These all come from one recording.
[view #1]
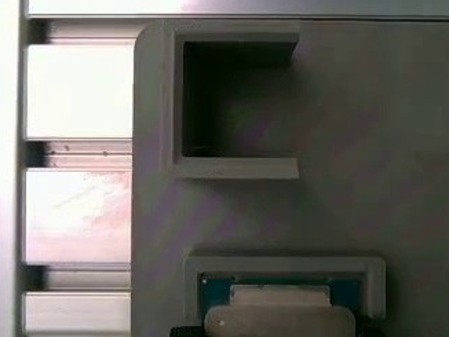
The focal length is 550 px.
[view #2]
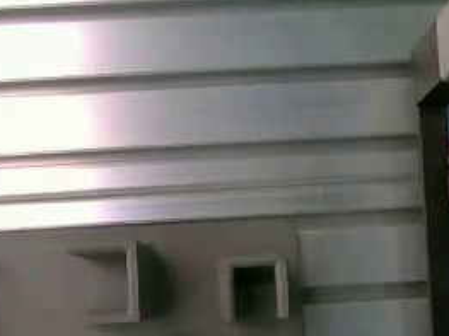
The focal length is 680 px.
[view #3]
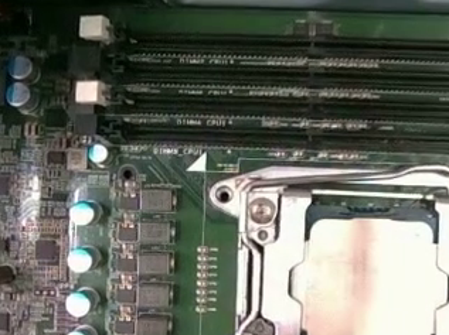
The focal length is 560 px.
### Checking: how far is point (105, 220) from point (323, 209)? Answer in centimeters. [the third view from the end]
About 7.0 centimetres, straight-line.

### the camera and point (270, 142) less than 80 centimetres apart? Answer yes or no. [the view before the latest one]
yes

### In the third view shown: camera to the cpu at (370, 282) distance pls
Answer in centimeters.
Roughly 17.2 centimetres.

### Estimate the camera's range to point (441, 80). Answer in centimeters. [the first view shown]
16.8 centimetres from the camera.

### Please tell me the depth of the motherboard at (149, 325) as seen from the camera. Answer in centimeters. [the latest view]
Around 17.5 centimetres.

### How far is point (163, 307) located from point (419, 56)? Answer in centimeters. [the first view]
My estimate is 11.2 centimetres.

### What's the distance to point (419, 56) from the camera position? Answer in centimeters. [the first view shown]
Depth: 16.8 centimetres.

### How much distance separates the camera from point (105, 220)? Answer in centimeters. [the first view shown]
Point (105, 220) sits about 17.9 centimetres away.

